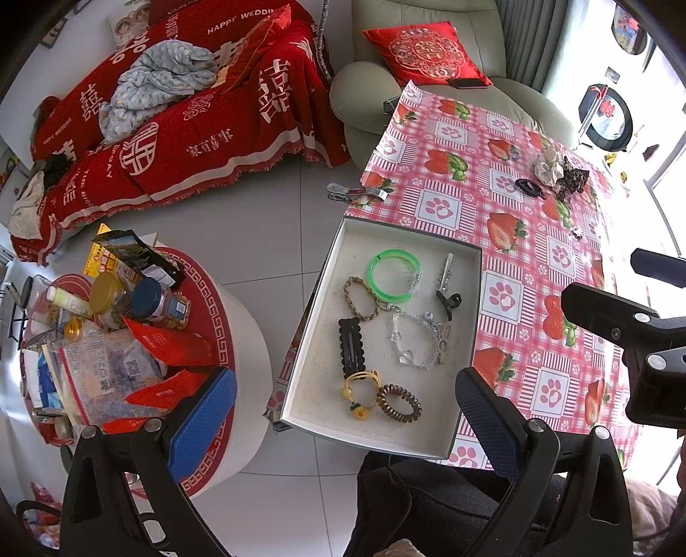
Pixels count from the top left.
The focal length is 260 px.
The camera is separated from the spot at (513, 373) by 310 mm.
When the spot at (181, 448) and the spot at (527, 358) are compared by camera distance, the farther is the spot at (527, 358).
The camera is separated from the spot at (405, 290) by 355 mm.
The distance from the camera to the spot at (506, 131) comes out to 484 mm.
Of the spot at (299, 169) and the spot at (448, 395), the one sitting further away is the spot at (299, 169).
